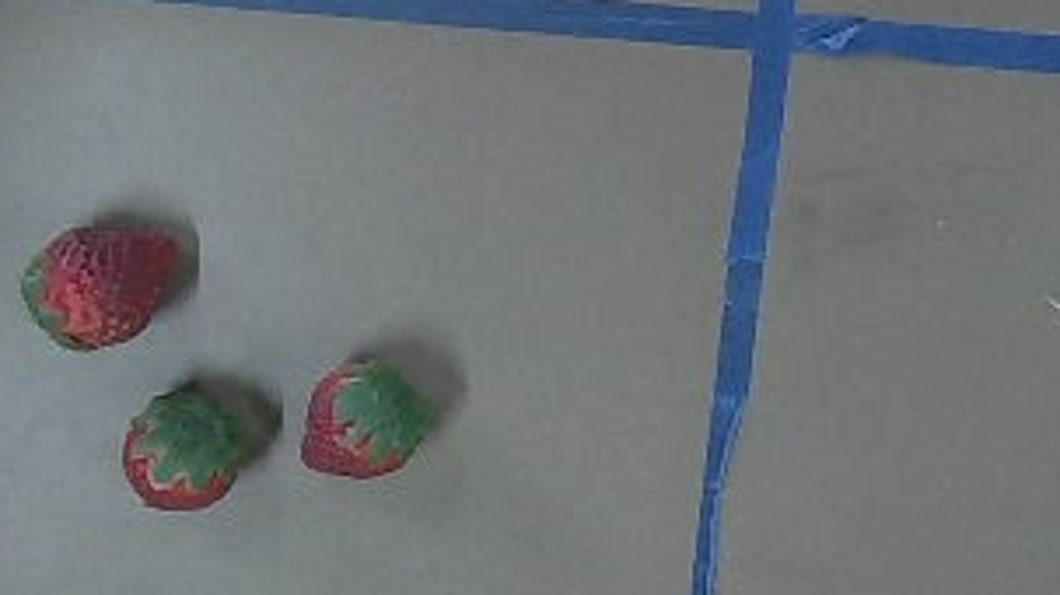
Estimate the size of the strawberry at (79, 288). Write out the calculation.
True span ≈ 3.6 cm
Edges: (22, 288), (169, 288)
Span in the image = 169 - 22 = 147 px
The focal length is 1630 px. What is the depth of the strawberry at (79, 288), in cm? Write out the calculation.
Depth = focal length · true span / span in the image = 1630 · 3.6 / 147 = 39.9 cm
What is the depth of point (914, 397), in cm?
45.6
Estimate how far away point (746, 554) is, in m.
0.468
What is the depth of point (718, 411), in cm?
45.5
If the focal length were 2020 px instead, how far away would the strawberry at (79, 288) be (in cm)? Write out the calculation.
Depth = focal length · true span / span in the image = 2020 · 3.6 / 147 = 49.5 cm
